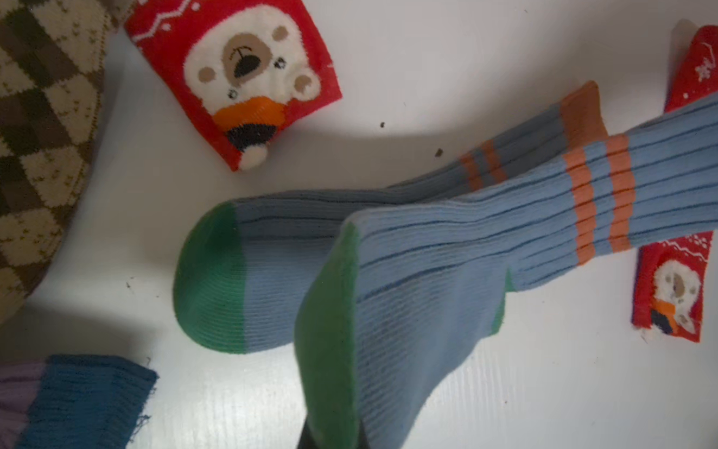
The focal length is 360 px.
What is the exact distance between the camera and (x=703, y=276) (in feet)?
1.07

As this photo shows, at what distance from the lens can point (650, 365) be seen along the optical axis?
0.32m

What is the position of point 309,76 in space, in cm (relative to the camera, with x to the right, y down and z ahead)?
(-2.6, -7.2, 18.6)

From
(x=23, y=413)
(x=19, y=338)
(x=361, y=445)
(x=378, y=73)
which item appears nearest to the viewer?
(x=361, y=445)

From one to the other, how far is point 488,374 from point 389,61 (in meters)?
0.20

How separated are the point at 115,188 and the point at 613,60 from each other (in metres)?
0.35

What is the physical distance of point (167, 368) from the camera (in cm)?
17.4

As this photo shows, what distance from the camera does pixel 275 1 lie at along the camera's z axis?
17.4cm

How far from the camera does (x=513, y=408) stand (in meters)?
0.26

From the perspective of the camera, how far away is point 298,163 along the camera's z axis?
196 mm

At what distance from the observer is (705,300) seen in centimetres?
34.6

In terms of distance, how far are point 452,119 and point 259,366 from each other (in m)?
0.18

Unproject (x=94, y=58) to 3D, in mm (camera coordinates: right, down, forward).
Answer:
(-106, -62, 137)

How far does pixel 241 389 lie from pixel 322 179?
113 mm

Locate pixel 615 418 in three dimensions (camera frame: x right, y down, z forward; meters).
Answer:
(0.200, 0.143, 0.303)

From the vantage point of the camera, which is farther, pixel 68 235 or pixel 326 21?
pixel 326 21

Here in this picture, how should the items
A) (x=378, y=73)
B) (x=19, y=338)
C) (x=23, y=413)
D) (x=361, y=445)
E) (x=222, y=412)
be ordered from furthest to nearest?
(x=378, y=73) > (x=222, y=412) > (x=19, y=338) > (x=23, y=413) > (x=361, y=445)

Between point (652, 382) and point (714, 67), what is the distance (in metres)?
0.25

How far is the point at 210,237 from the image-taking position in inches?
6.37

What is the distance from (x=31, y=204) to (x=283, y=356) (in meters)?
0.13

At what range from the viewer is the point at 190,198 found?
0.574 feet

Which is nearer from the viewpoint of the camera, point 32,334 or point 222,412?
point 32,334
